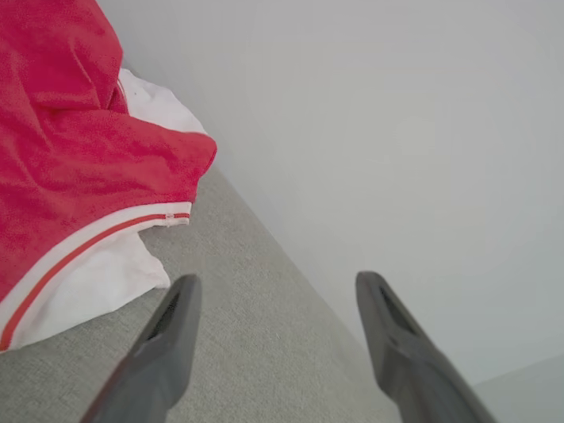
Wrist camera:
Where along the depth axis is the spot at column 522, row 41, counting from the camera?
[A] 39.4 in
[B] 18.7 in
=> [B]
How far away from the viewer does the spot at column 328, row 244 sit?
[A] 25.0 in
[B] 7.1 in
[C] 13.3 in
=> [A]
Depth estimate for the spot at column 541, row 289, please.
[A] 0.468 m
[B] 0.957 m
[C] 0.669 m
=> [C]
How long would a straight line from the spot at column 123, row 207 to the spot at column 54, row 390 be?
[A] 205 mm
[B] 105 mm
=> [B]
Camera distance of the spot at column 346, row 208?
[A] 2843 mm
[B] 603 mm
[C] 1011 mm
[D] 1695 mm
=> [B]
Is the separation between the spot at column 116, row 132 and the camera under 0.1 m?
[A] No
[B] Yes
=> [A]
